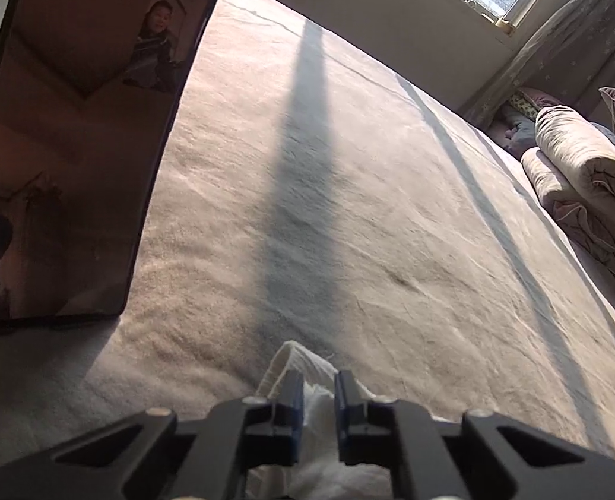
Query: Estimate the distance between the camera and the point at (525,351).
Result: 15.1 inches.
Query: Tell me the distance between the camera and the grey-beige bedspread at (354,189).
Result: 17.3 inches.
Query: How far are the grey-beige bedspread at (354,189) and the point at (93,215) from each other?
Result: 12.3 inches.
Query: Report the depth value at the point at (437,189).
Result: 24.1 inches.
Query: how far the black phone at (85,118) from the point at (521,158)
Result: 71.8 inches.
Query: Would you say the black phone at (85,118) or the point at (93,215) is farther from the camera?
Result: The point at (93,215).
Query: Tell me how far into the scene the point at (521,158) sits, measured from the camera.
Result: 65.2 inches.
